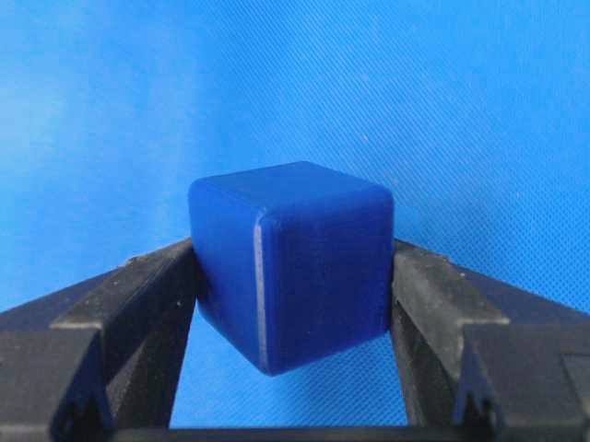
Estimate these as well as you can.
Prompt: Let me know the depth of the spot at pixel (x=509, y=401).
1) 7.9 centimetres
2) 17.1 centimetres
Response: 1)

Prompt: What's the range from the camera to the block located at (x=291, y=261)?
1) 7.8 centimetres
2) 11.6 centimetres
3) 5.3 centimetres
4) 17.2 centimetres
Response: 2)

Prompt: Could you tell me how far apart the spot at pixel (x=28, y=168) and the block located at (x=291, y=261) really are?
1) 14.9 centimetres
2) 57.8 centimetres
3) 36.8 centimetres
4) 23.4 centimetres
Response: 1)

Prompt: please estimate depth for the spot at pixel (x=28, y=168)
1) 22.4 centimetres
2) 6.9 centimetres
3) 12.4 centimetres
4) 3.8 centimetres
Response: 1)

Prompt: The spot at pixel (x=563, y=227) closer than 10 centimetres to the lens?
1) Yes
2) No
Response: 2)

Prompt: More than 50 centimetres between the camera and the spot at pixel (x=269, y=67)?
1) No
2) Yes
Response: 1)

